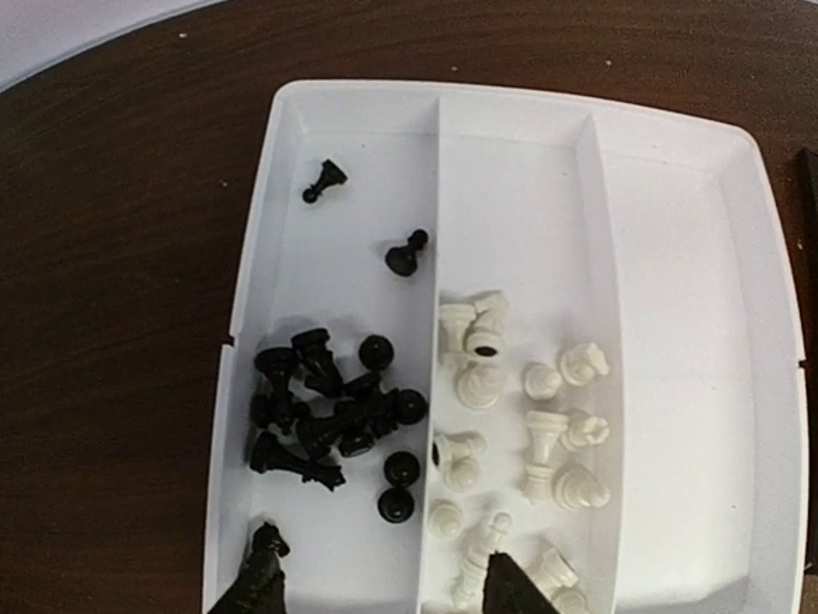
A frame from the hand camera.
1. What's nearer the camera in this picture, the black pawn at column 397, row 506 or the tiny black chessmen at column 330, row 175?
black pawn
